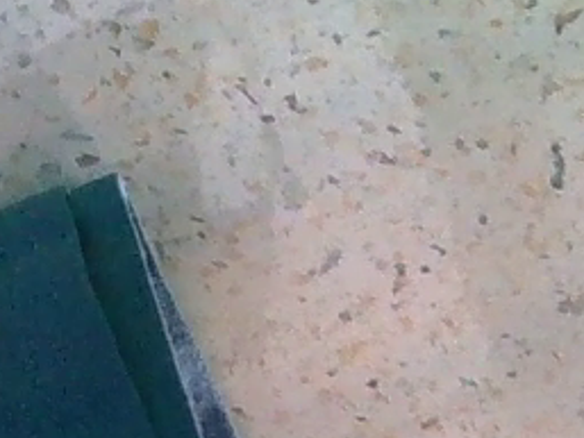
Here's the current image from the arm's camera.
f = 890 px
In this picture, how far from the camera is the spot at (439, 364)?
About 16.1 centimeters.
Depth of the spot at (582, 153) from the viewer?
The spot at (582, 153) sits about 16.0 centimeters away.
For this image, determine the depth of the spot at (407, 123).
Looks like 15.4 centimeters.
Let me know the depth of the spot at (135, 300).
Around 14.0 centimeters.
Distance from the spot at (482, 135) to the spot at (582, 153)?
Straight line: 1.8 centimeters.
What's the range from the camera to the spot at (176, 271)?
15.0 centimeters from the camera.
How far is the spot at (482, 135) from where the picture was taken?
Depth: 15.6 centimeters.
